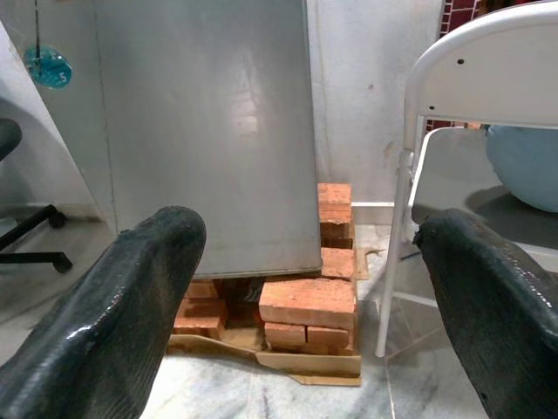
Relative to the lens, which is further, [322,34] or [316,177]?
[322,34]

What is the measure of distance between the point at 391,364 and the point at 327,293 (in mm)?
240

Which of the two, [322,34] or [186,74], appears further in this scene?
[322,34]

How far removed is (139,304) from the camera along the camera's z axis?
0.065 meters

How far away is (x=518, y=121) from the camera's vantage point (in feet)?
1.591

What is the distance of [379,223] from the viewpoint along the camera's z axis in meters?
1.185

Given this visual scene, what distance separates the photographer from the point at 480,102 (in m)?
0.482

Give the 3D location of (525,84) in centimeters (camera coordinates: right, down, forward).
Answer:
(30.4, -14.9, 43.5)

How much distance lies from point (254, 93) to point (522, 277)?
0.543m

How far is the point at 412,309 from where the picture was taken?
3.025 ft

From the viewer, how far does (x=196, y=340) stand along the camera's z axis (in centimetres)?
88.2

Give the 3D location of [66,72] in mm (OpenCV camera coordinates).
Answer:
(-333, -207, 553)

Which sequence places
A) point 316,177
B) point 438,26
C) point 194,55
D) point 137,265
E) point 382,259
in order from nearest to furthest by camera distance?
point 137,265
point 194,55
point 316,177
point 438,26
point 382,259

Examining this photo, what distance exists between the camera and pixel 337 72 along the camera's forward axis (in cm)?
94.3

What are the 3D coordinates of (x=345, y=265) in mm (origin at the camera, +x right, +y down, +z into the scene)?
(156, 142, 827)

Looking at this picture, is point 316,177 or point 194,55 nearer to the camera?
point 194,55

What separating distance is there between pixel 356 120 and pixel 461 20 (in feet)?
1.108

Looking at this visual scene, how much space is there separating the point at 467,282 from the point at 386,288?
714 millimetres

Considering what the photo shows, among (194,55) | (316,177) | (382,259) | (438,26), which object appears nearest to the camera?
(194,55)

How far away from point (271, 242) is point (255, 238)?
36 mm

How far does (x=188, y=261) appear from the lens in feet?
0.300

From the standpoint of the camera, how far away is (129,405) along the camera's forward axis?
67 mm

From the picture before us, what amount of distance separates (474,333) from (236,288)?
98.9 cm
